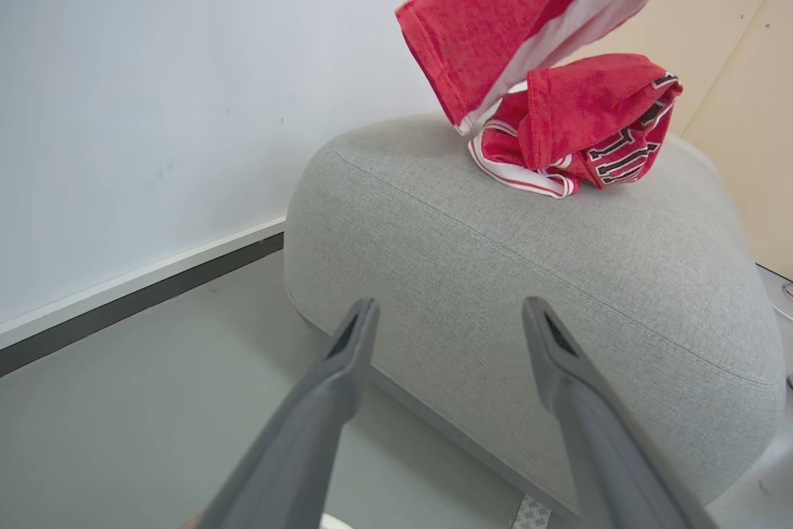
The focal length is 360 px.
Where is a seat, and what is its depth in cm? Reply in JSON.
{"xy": [529, 279], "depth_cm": 31.7}
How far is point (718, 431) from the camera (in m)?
0.285
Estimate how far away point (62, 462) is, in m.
0.362
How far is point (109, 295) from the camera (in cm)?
46.6
